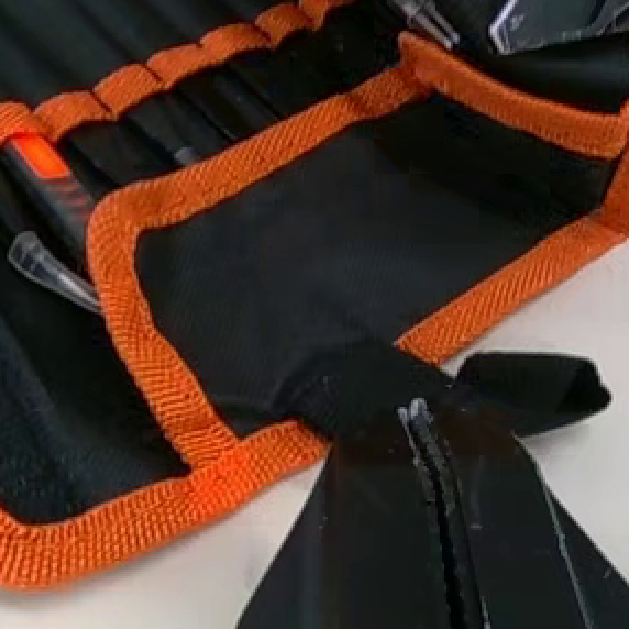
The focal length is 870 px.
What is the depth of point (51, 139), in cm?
17.6
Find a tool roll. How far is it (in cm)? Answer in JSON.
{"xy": [141, 179], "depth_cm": 17.2}
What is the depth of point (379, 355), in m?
0.151
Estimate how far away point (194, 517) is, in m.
0.140
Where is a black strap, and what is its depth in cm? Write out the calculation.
Pixel: (537, 392)
Opposite edges: (286, 391), (605, 387)
Span in the image = sqrt((605 - 286)^2 + (391 - 387)^2) = 319 px
True span ≈ 5.6 cm
Distance from the camera = focal length * true span / span in the image = 870 * 5.6 / 319 = 15.3 cm
